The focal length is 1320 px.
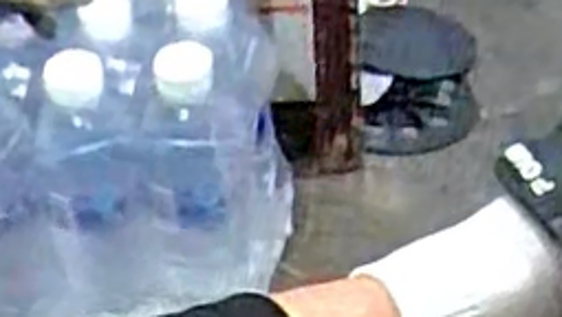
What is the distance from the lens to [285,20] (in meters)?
0.967

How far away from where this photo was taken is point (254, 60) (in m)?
0.830

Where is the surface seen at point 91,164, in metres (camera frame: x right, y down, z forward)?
(-0.110, 0.003, 0.763)

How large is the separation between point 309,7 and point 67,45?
0.239m

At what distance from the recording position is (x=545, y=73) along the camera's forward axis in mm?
1056

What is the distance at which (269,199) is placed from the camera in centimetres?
86.8

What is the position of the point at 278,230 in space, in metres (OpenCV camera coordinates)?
(-0.002, 0.048, 0.890)

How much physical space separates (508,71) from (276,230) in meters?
0.300

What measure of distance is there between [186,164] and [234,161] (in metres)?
0.028

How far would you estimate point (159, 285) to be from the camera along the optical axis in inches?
32.74

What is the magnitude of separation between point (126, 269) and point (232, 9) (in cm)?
17.5

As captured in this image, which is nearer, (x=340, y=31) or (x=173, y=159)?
(x=173, y=159)

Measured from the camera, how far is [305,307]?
72.0cm

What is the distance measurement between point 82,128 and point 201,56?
87 millimetres

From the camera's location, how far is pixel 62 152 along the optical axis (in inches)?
29.81

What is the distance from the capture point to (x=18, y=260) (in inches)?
31.76

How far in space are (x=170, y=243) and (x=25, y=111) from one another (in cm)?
11.8

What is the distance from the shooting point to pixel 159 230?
2.564 feet

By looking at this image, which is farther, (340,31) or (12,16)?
(340,31)

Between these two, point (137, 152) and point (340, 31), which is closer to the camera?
point (137, 152)

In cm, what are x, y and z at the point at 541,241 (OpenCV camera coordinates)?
(13.7, 4.4, 72.2)
